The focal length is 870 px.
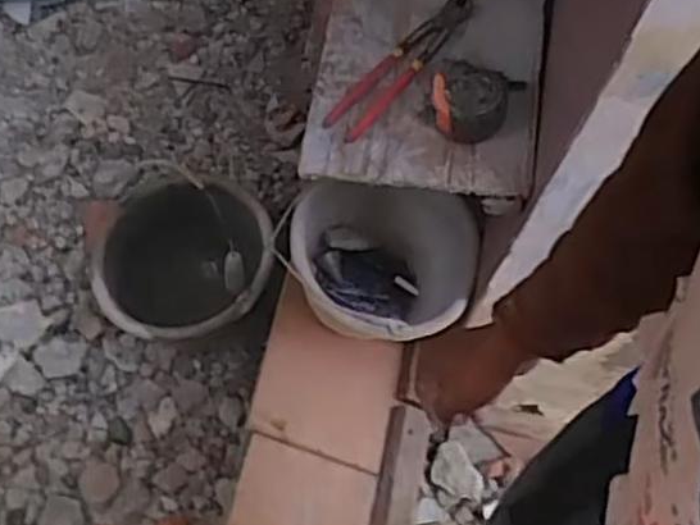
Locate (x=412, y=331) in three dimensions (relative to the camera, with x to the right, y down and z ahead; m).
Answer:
(0.076, 0.084, 1.088)

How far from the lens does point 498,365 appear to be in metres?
0.689

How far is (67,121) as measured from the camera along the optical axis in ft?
5.935

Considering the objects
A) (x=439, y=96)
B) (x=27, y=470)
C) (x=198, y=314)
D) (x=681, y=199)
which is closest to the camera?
(x=681, y=199)

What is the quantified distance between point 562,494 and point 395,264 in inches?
28.81

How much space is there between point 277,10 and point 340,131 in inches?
44.64

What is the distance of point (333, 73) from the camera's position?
0.997 meters

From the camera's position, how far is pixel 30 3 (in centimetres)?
188.5

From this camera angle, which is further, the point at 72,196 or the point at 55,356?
the point at 72,196

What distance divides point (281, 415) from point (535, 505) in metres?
0.597

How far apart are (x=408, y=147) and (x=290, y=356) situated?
40.6 cm

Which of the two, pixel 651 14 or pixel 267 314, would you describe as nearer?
pixel 651 14

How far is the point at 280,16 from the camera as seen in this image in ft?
6.466

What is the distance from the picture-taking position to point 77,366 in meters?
1.537

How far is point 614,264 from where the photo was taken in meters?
0.537

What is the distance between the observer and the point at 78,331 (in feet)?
5.118

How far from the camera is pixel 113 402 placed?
151.3cm

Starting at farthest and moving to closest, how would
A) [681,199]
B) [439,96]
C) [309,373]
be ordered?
[309,373] → [439,96] → [681,199]

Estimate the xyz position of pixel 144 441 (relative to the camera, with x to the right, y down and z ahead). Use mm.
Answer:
(-350, 302, 1481)

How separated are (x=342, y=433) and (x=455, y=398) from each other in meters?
0.540

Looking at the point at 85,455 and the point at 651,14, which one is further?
the point at 85,455

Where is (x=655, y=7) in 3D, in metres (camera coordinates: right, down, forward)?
(0.221, -0.186, 0.627)

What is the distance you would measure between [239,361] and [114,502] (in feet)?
1.017
